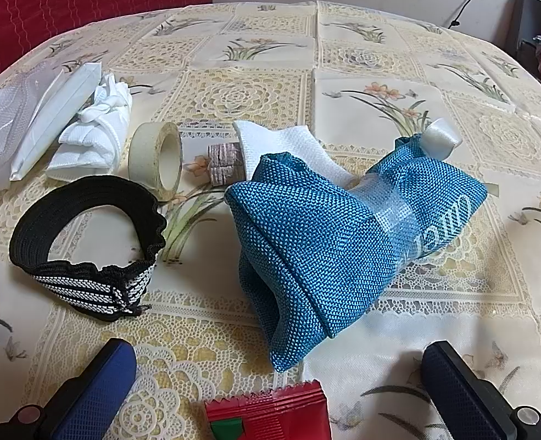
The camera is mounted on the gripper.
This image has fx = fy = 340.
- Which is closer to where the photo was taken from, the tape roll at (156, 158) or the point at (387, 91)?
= tape roll
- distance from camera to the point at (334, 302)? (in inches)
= 3.6
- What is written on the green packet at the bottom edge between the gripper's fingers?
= That packet is mostly red, and no writing is readable.
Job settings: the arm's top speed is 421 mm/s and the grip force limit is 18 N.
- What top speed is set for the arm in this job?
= The arm's top speed is set to 421 mm/s.
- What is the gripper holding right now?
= Nothing, its jaws are open.
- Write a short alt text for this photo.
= A bundled blue cloth item, a tape roll, a black band and other small things lie on a floral tablecloth in front of a gripper.
